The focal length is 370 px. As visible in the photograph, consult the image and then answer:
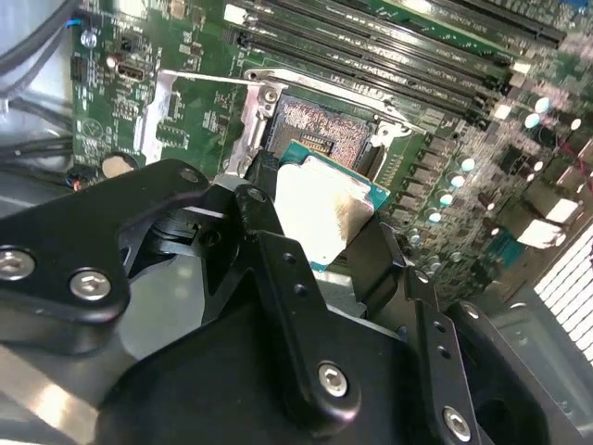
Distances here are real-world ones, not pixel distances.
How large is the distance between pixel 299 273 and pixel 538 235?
0.689 feet

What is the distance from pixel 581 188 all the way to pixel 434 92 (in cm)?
11.0

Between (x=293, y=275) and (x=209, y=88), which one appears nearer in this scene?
(x=293, y=275)

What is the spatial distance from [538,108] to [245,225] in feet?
0.65

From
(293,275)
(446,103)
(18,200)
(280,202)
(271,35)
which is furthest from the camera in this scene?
(18,200)

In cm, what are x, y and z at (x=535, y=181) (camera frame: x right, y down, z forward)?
(15.6, -2.6, 23.6)

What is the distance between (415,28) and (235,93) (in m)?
0.10

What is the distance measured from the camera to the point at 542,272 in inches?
9.31

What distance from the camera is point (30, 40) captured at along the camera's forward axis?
15.5 centimetres

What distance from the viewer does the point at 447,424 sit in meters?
0.07

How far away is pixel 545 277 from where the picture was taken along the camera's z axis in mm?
234

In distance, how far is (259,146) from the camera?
22.1 cm

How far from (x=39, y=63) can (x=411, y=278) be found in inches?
6.98

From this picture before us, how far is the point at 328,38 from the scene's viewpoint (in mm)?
191

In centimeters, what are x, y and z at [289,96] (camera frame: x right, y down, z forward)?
(-0.3, -6.9, 20.6)

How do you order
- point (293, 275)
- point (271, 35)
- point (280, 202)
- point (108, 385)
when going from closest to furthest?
point (108, 385) < point (293, 275) < point (280, 202) < point (271, 35)

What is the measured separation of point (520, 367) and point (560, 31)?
0.18 meters

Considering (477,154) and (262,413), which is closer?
(262,413)

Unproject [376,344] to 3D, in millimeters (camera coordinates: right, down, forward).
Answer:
(19, 29, 85)

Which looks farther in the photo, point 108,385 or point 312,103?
point 312,103

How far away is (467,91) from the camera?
8.09 inches

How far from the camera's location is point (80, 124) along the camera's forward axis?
21.9 centimetres

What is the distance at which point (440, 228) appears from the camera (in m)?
0.26
